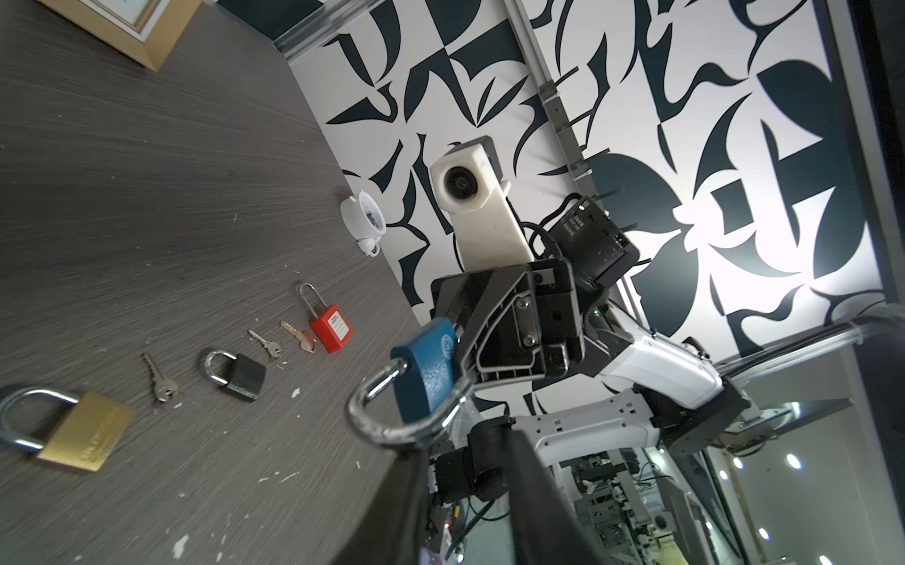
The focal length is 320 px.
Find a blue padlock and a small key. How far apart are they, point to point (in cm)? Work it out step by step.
Blue padlock: pixel (422, 387), depth: about 11.6 cm
Small key: pixel (306, 340), depth: about 37.5 cm
Difference in the image plane: about 17.5 cm
Depth difference = 37.5 - 11.6 = 25.9 cm
Distance = sqrt(difference in the image plane^2 + depth difference^2) = sqrt(17.5^2 + 25.9^2) = 31.3 cm
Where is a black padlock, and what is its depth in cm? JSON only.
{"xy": [243, 381], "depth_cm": 27.2}
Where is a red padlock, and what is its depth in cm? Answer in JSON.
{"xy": [331, 328], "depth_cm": 39.3}
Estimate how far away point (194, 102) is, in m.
0.360
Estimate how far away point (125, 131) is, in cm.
27.4
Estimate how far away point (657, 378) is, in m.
0.348
